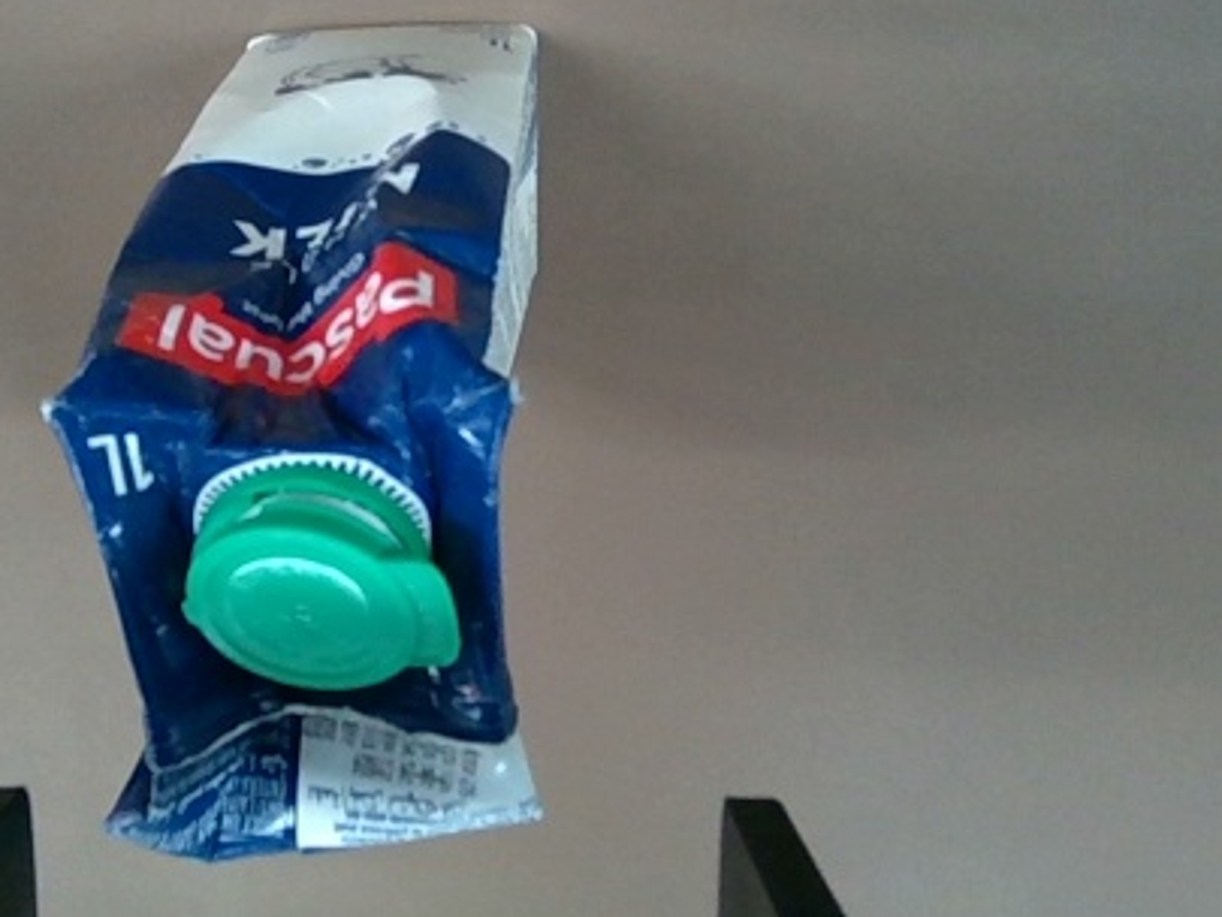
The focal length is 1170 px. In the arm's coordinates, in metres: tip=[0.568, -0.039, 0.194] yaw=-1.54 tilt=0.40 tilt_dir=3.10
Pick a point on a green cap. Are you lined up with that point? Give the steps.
Green cap: pixel (315, 589)
Spot straight below the gripper: (389, 824)
Gap right in the picture: about -0.007 m
Gap up in the picture: about 0.044 m
Picture right, in the arm's axes = (cos(yaw), sin(yaw)) = (cos(-1.54), sin(-1.54)) = (0.031, -1.000)
Picture up, in the arm's axes = (-sin(yaw), cos(yaw)) = (1.000, 0.031)
Move = gap right * picture right + gap up * picture up = -0.007 * (0.031, -1.000) + 0.044 * (1.000, 0.031) = (0.044, 0.008) m
Goal = tip + move = (0.568, -0.039) + (0.044, 0.008) = (0.612, -0.031) m
Distance to move = sqrt(0.044^2 + 0.008^2) = 0.045 m
Lined up (within 0.02 m)? 0.045 >= 0.02, so no
